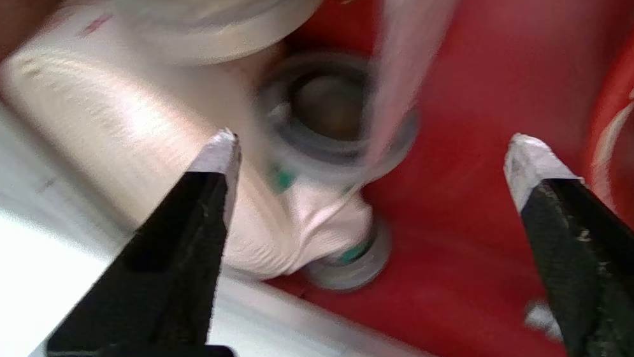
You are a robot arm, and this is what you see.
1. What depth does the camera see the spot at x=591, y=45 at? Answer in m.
In camera coordinates, the spot at x=591, y=45 has a depth of 0.230 meters.
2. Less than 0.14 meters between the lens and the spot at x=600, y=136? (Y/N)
N
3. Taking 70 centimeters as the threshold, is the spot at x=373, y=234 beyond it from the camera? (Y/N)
N
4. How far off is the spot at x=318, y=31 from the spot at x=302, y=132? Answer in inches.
A straight line from the spot at x=302, y=132 to the spot at x=318, y=31 would be 3.3 inches long.
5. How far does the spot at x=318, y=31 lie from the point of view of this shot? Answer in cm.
The camera is separated from the spot at x=318, y=31 by 30.1 centimeters.
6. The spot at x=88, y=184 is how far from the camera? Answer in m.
The camera is separated from the spot at x=88, y=184 by 0.345 meters.
